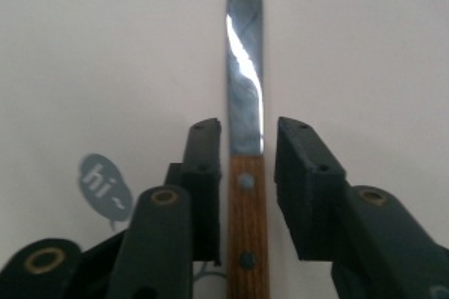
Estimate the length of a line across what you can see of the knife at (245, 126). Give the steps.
Actual size ≈ 1.1 cm
Edges: (230, 127), (263, 126)
Size in the image = √((263 − 230)² + (127 − 126)²) = 33 px
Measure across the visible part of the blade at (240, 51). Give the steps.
Actual size ≈ 1.4 cm
Edges: (228, 51), (261, 51)
Size in the image = 261 − 228 = 33 px
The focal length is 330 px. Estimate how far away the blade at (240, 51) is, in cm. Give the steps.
Distance = focal length × actual size / size in the image = 330 × 1.4 / 33 = 14.0 cm
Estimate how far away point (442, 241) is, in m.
0.115
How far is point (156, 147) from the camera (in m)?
0.136
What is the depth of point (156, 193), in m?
0.072
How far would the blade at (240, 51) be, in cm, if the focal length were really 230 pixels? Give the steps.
Distance = focal length × actual size / size in the image = 230 × 1.4 / 33 = 9.8 cm
